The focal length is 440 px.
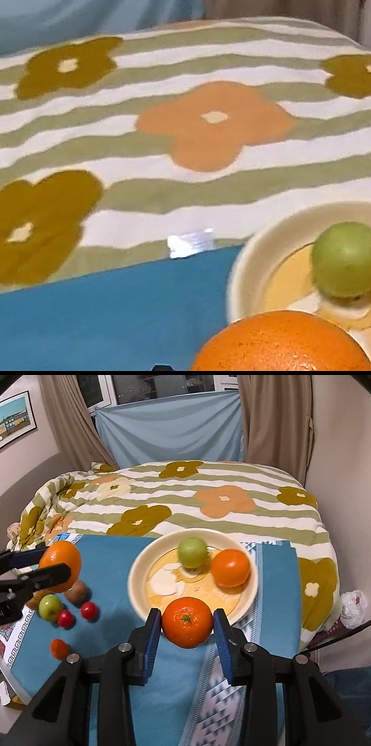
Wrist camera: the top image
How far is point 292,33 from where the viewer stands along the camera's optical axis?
112.6 centimetres

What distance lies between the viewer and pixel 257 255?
0.967 feet

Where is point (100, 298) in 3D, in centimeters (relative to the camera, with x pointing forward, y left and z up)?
(31.8, 6.6, -8.2)

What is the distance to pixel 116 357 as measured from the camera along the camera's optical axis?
277 mm

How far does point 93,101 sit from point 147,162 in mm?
263

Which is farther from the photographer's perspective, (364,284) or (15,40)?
(15,40)

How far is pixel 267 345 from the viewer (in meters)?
0.103

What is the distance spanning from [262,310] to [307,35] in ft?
3.365

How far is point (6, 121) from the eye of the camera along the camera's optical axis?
3.014 ft

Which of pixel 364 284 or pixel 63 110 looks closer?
pixel 364 284

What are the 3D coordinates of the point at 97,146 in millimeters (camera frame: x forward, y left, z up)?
(778, 160, 73)

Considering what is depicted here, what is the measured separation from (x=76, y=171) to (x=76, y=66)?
420mm

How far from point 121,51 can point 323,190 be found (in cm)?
65.5

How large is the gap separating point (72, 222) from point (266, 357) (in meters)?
0.572

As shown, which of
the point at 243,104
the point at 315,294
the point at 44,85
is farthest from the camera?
the point at 44,85

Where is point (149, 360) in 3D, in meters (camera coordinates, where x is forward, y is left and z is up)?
(0.272, 0.027, -0.113)

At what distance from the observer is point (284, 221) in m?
0.312

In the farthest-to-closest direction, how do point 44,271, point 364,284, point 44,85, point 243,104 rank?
1. point 44,85
2. point 243,104
3. point 44,271
4. point 364,284

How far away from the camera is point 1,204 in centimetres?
70.2

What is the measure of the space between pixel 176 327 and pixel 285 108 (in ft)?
2.102

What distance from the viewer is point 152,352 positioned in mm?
277

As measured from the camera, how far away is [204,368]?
107mm

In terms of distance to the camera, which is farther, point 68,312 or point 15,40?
point 15,40
